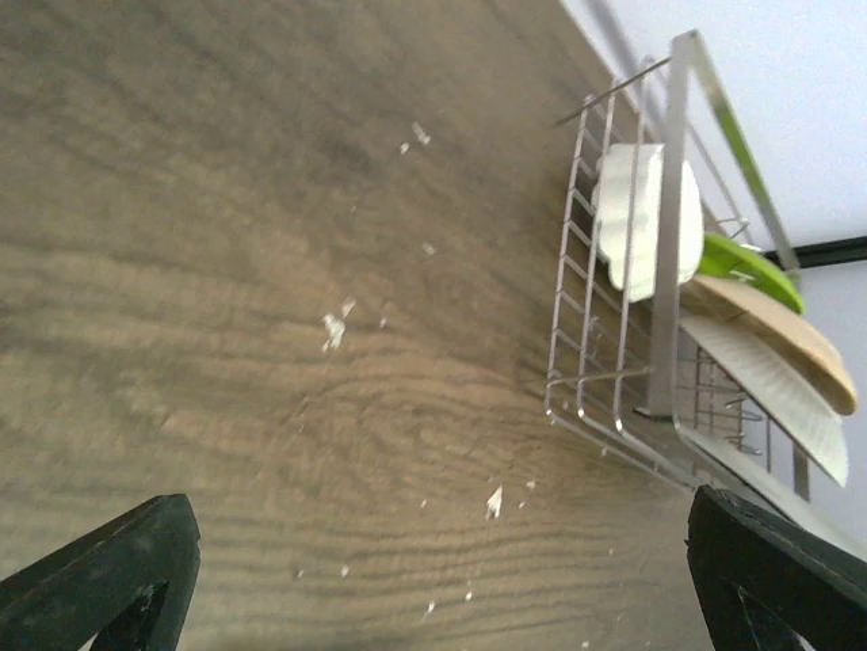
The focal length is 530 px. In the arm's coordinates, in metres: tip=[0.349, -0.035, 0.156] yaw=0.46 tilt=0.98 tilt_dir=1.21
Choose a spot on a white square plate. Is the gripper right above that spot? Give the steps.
White square plate: pixel (766, 393)
Where the gripper would land: (146, 473)
Error right in the picture ≈ 0.397 m
Error up in the picture ≈ 0.035 m
Picture right, in the arm's axes = (cos(yaw), sin(yaw)) = (cos(0.46), sin(0.46)) = (0.896, 0.444)
Picture up, in the arm's axes = (-sin(yaw), cos(yaw)) = (-0.444, 0.896)
Move = error right · picture right + error up · picture up = 0.397 · (0.896, 0.444) + 0.035 · (-0.444, 0.896) = (0.340, 0.208) m
Goal = tip + move = (0.349, -0.035) + (0.340, 0.208) = (0.689, 0.173) m
Distance to move = √(0.340² + 0.208²) = 0.399 m
Lined up (within 0.02 m)? 0.399 ≥ 0.02, so no
